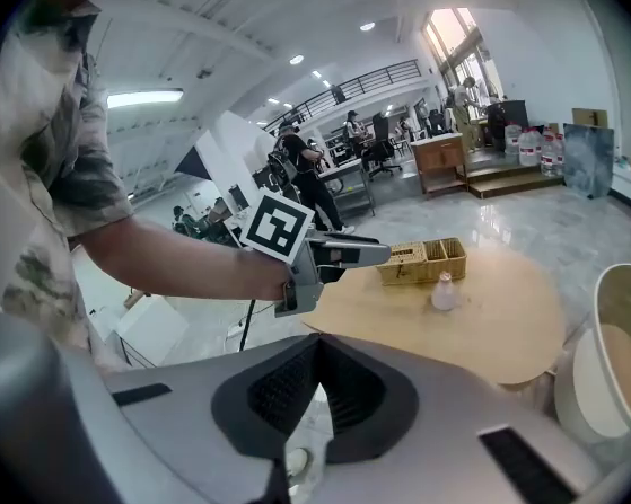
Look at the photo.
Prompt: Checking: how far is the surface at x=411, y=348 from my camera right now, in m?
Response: Approximately 0.390 metres.

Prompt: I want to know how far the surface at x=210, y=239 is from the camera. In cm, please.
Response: 410.7 centimetres.

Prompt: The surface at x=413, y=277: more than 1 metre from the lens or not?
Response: nope

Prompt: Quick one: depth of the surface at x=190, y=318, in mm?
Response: Approximately 2165 millimetres.

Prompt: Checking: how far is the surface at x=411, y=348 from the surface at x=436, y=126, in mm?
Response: Roughly 6835 millimetres in a straight line.

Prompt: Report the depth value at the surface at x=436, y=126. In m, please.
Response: Maybe 4.144 metres.

